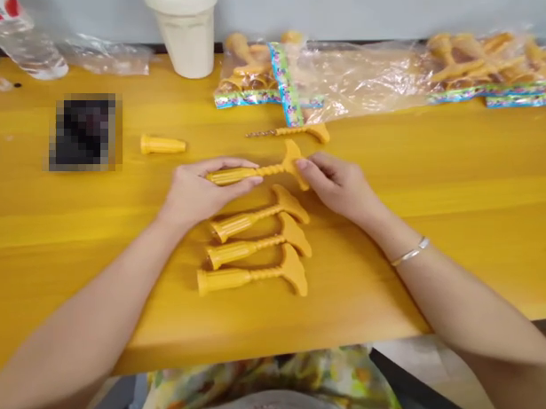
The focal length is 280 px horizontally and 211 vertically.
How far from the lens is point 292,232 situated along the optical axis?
13.20 inches

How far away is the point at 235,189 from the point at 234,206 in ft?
0.238

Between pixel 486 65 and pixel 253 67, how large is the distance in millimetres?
354

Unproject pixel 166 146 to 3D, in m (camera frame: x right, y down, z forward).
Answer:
(-0.141, -0.100, 0.357)

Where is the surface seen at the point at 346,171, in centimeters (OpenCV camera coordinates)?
(7.4, -4.6, 29.5)

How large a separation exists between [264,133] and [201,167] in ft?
0.508

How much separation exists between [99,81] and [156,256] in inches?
15.31

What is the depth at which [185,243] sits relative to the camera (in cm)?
32.7

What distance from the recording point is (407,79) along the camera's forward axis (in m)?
0.413

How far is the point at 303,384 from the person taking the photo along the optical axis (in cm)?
42.0

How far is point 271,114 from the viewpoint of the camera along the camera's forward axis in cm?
43.8

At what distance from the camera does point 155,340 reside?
0.945ft

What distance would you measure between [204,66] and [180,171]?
27.2 cm

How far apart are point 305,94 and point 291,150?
0.183m

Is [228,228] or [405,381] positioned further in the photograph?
[405,381]

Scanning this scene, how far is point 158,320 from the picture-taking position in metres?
0.292

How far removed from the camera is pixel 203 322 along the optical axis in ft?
0.981

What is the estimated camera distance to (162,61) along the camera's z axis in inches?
17.41

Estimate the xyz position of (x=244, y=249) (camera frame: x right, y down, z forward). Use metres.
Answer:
(-0.033, 0.065, 0.308)
